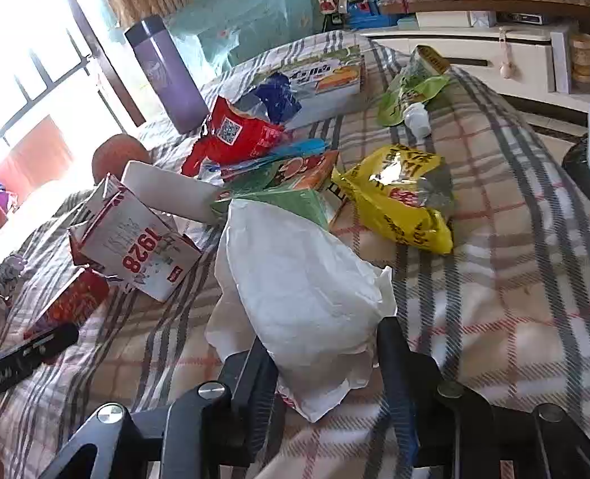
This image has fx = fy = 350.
spatial distance the torn carton @ (135, 244) to the crumpled white paper bag @ (297, 283):
0.151 meters
measured distance the spot at (410, 15) to the yellow snack bag @ (398, 199):
1.438 meters
measured distance the spot at (154, 221) to the spot at (384, 13):
1.383 meters
distance camera to the crumpled white paper bag @ (297, 283):
0.094 meters
which nearer the torn carton @ (135, 244) vs the spot at (288, 376):
The spot at (288, 376)
which nearer the yellow snack bag @ (398, 199) vs the spot at (154, 221):
The yellow snack bag @ (398, 199)
the spot at (576, 331) range from camera:
0.103 meters
depth at the spot at (410, 15):
1.170 meters
